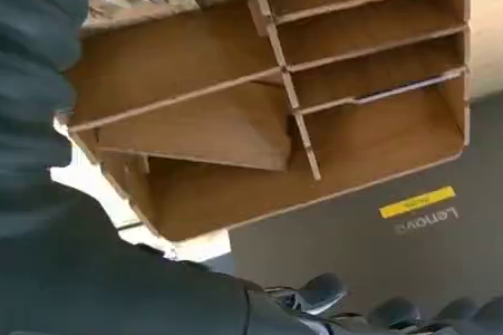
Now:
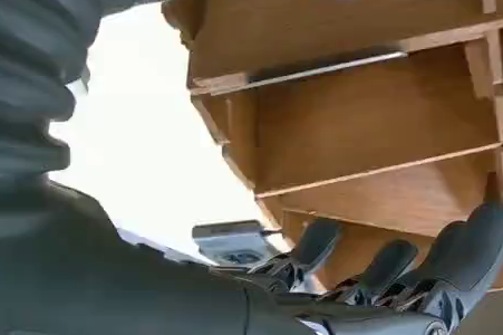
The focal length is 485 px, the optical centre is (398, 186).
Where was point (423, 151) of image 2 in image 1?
[217, 78]
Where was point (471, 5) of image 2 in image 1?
out of view
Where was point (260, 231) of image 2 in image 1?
hidden
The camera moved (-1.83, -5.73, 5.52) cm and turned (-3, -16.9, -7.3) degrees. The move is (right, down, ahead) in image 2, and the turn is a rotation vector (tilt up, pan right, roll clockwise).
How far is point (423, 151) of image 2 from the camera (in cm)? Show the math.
Match in image 1: (217, 78)
Lens distortion: small
With the camera's turn undone = (217, 78) rotated by (3, 16.9, 7.3) degrees = (382, 46)
Shift in y = 46 - 151 = -105 px
Pixels from centre = 46 - 186 = -140 px
Depth = (focal length · move down - pixels from centre · move ahead) / shift = (485 · (-5.73) - (-140) · 5.52) / (-105) = (-2779.05 - (-772.8)) / (-105) = -2006.25 / (-105) = 19.1 cm
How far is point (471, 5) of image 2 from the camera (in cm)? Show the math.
Match in image 1: out of view, so can't triangulate
Depth ≈ 15.0 cm
